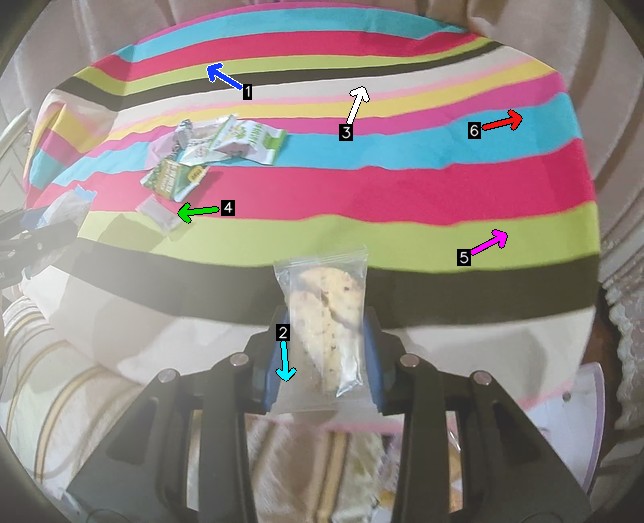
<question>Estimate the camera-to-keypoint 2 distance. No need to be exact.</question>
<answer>10 cm</answer>
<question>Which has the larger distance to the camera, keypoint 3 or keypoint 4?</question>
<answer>keypoint 3</answer>
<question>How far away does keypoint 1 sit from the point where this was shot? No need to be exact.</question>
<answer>36 cm</answer>
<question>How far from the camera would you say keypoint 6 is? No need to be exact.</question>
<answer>18 cm</answer>
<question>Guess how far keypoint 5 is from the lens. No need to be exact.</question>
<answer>17 cm</answer>
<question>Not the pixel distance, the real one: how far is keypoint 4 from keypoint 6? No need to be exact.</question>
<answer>36 cm</answer>
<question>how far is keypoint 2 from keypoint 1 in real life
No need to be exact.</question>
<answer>54 cm</answer>
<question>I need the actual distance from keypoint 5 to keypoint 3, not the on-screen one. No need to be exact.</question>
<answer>29 cm</answer>
